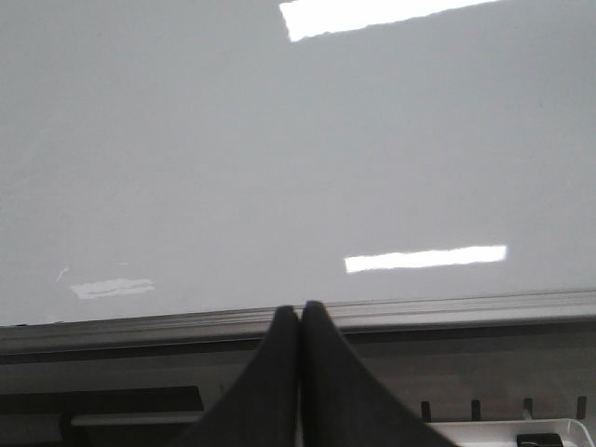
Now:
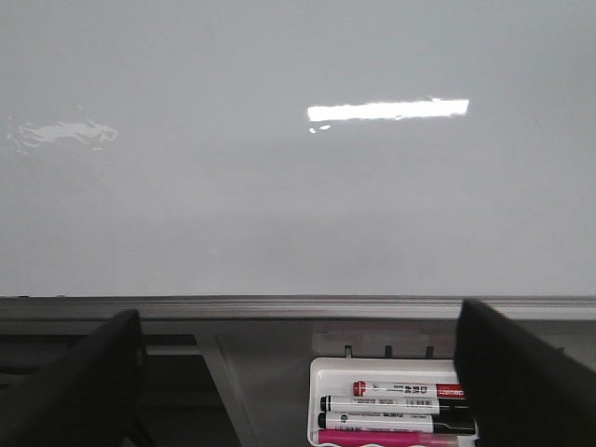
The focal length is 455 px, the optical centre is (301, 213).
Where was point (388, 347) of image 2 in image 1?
[425, 405]
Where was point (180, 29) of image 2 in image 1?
[198, 56]
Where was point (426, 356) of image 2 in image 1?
[472, 417]
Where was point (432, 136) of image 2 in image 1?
[435, 125]
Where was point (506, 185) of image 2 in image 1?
[520, 167]
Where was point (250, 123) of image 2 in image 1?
[258, 129]
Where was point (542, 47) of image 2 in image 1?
[529, 36]
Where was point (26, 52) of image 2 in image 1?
[66, 88]
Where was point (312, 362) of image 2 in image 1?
hidden
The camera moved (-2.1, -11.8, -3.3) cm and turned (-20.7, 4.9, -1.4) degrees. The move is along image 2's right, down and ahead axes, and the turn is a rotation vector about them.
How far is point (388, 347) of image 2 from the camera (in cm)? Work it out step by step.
In image 1: (425, 405)
Lens distortion: small
Without the rotation = (425, 405) rotated by (20.7, -4.9, 1.4) degrees = (373, 231)
Shift in y = 231 − 347 = -116 px
Pixels from centre = 231 − 213 = 18 px
Depth = (focal length × move down − pixels from centre × move ahead) ÷ shift = (455 × (-11.8) − 18 × (-3.3)) ÷ (-116) = (-5369 − (-59.4)) ÷ (-116) = -5309.6 ÷ (-116) = 45.8 cm
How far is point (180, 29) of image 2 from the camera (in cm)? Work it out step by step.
In image 1: (198, 56)
Lens distortion: small
Without the rotation = (198, 56) rotated by (20.7, -4.9, 1.4) degrees = (133, -178)
Shift in y = -178 − 29 = -207 px
Pixels from centre = -178 − 213 = -391 px
Depth = (focal length × move down − pixels from centre × move ahead) ÷ shift = (455 × (-11.8) − (-391) × (-3.3)) ÷ (-207) = (-5369 − 1290.3) ÷ (-207) = -6659.3 ÷ (-207) = 32.2 cm
